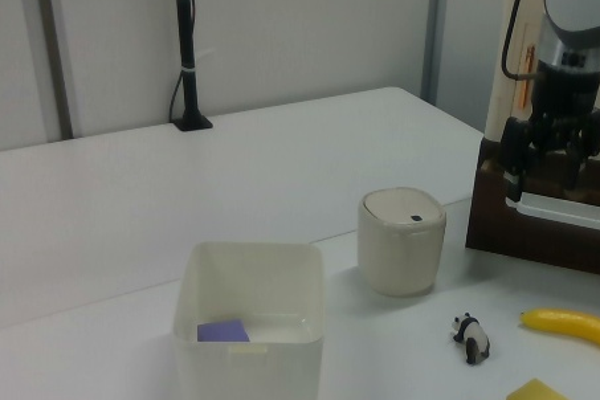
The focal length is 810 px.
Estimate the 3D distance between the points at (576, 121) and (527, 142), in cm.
6.3
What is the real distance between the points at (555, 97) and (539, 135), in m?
0.051
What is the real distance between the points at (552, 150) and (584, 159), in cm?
6.1
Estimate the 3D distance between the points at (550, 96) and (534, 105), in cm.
2.8
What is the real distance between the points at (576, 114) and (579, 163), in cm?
10.6
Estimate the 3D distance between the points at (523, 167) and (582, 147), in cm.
8.7
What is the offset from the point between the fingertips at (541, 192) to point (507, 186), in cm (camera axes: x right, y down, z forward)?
-4.6, -0.4, -3.6
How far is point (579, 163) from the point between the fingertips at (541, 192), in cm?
6.1
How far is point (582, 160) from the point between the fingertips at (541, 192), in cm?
6.4
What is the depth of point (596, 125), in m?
0.993
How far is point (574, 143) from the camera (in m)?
0.978
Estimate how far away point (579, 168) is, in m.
1.019
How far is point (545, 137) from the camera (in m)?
0.952
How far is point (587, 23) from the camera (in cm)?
74.0
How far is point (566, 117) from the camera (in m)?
0.925
